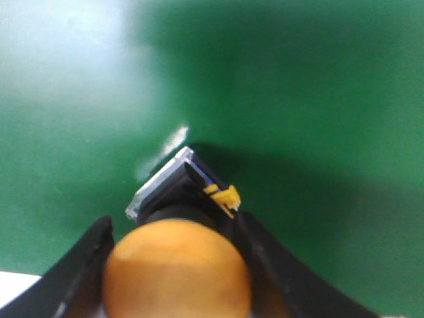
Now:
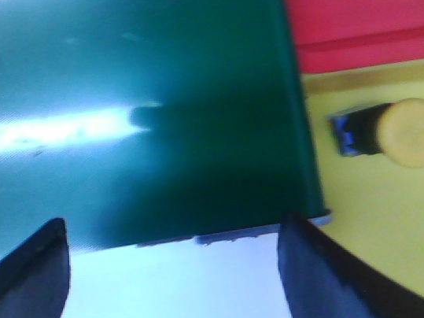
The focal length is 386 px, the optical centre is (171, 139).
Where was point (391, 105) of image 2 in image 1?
out of view
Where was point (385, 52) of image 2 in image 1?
out of view
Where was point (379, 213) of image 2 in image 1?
out of view
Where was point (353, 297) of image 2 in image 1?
on the gripper
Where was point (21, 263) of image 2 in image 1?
on the gripper
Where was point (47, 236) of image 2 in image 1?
on the gripper
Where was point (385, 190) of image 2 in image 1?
out of view
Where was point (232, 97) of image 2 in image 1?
out of view
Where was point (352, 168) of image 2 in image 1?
out of view
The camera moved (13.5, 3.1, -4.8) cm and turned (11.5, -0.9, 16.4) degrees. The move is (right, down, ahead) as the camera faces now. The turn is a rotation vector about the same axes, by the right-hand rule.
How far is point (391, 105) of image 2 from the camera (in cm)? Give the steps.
Same point in image 1: out of view, so can't triangulate
Estimated depth ≈ 21.3 cm
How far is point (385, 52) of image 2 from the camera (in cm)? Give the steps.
Same point in image 1: out of view, so can't triangulate
Estimated depth ≈ 25.4 cm
